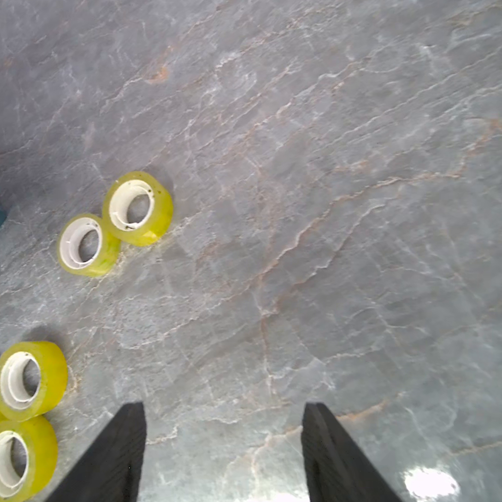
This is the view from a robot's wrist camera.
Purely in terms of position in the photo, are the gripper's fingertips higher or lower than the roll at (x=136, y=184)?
The gripper's fingertips are lower in the photo.
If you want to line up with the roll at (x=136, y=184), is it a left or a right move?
Left!
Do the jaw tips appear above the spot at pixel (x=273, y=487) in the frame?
Yes.
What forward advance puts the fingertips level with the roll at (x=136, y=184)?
It's 16 cm.
